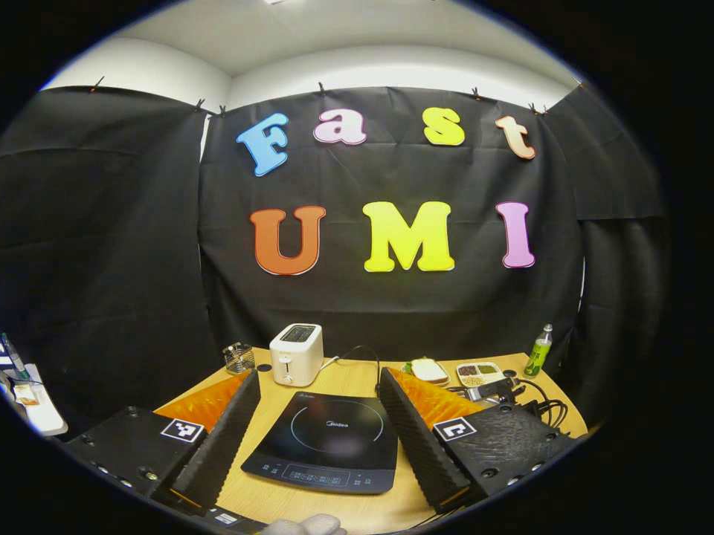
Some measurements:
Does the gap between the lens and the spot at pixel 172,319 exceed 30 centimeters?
Yes.
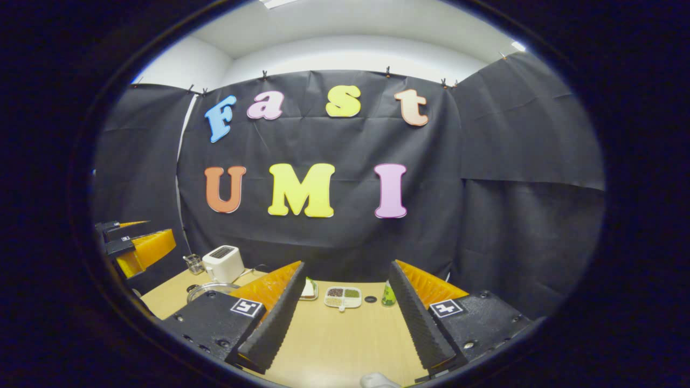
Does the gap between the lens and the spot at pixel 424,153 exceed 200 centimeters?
No.
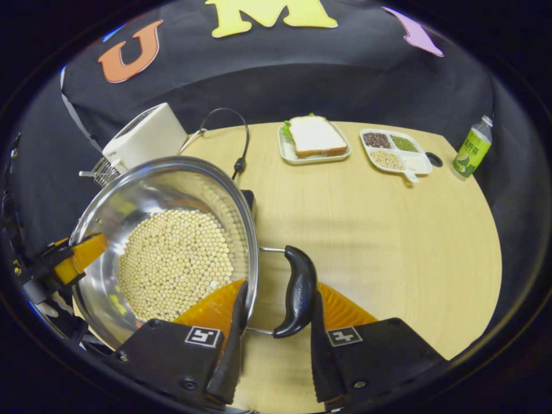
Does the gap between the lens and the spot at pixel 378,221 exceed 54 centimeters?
No.
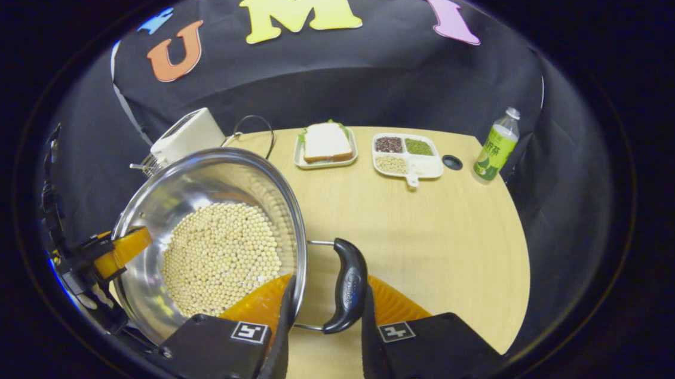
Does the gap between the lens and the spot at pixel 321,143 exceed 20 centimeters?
Yes.
